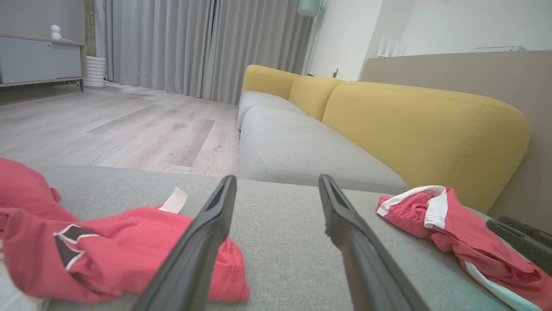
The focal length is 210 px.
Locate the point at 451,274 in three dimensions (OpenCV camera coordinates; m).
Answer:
(0.236, 0.148, 0.273)

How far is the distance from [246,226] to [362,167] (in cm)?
55.6

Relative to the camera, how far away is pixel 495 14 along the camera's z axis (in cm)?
105.2

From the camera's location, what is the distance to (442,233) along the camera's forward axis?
0.961 ft

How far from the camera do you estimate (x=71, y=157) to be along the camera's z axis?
1.011 metres

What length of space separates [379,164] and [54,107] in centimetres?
233.7

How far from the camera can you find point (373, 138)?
102.8 cm

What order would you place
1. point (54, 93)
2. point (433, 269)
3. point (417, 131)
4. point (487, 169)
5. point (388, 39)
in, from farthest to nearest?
point (54, 93) → point (388, 39) → point (417, 131) → point (487, 169) → point (433, 269)

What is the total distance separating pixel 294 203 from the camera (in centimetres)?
36.4

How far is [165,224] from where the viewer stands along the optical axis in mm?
216

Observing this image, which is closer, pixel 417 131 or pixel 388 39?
pixel 417 131

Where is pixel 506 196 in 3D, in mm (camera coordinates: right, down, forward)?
(837, 115, 724)

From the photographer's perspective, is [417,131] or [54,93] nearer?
[417,131]

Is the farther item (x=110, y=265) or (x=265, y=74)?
(x=265, y=74)

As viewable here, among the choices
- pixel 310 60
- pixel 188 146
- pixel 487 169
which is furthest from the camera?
pixel 310 60

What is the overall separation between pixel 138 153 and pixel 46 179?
102.5cm

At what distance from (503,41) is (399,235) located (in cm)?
140.7

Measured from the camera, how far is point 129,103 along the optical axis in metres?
2.189

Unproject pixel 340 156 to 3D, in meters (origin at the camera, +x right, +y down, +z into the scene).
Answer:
(0.231, -0.032, 0.750)

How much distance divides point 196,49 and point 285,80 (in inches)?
61.24

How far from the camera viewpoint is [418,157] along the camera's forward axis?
30.34 inches

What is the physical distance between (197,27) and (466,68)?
3314 mm

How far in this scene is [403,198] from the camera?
35.8 centimetres
